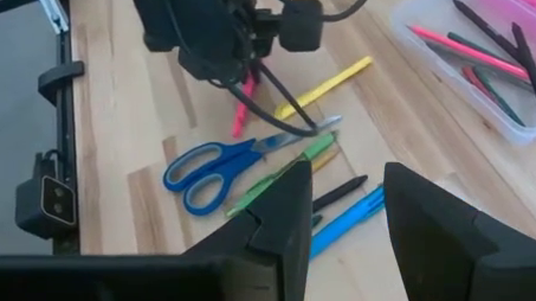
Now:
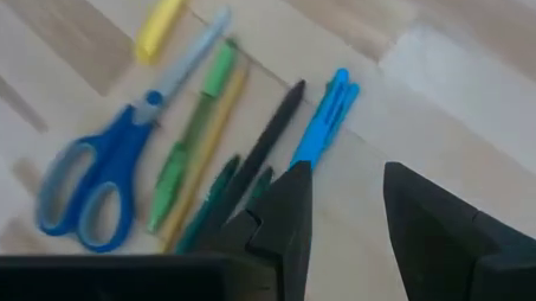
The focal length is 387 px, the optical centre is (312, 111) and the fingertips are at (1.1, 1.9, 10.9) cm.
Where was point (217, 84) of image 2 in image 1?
[313, 153]
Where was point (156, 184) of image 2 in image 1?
[247, 191]
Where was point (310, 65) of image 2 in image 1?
[374, 170]
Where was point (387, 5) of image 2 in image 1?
[436, 159]
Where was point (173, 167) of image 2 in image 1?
[261, 186]
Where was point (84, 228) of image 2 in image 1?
[190, 193]
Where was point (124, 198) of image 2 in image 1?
[223, 189]
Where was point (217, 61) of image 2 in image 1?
[320, 140]
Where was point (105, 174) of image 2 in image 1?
[219, 169]
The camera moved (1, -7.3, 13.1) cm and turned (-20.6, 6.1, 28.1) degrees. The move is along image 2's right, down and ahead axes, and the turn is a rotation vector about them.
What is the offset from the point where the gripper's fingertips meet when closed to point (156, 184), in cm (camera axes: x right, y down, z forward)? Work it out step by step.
Same point in image 1: (247, 191)
Lens distortion: small
Without the rotation = (247, 191) rotated by (20.6, -6.1, -28.1) degrees = (219, 87)
Shift in y = 87 - 184 = -97 px
Pixels from centre = 87 - 111 = -24 px
Depth = (focal length · move down - pixels from centre · move ahead) / shift = (387 · (-7.3) - (-24) · 13.1) / (-97) = (-2825.1 - (-314.4)) / (-97) = -2510.7 / (-97) = 25.9 cm
Right of the camera = (x - centre x) · depth / focal length = (156 - 312) · 25.9 / 387 = -10.4 cm
Down from the camera = (y - centre y) · depth / focal length = (184 - 111) · 25.9 / 387 = 4.9 cm
From the fingertips = (right, down, depth) - fingertips = (-10.4, 4.9, 25.9) - (1.1, 1.9, 10.9) = (-11.5, 3.0, 15.0) cm
Would the fingertips close on that exact spot? no
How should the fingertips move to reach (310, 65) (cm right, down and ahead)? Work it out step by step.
Same point in image 1: (374, 170)
Lens distortion: small
Without the rotation = (374, 170) rotated by (20.6, -6.1, -28.1) degrees = (321, 8)
Shift in y = 8 - 65 = -57 px
Pixels from centre = 8 - 111 = -103 px
Depth = (focal length · move down - pixels from centre · move ahead) / shift = (387 · (-7.3) - (-103) · 13.1) / (-57) = (-2825.1 - (-1349.3)) / (-57) = -1475.8 / (-57) = 25.9 cm
Right of the camera = (x - centre x) · depth / focal length = (310 - 312) · 25.9 / 387 = -0.1 cm
Down from the camera = (y - centre y) · depth / focal length = (65 - 111) · 25.9 / 387 = -3.1 cm
From the fingertips = (right, down, depth) - fingertips = (-0.1, -3.1, 25.9) - (1.1, 1.9, 10.9) = (-1.2, -5.0, 15.0) cm
Would the fingertips close on that exact spot? no
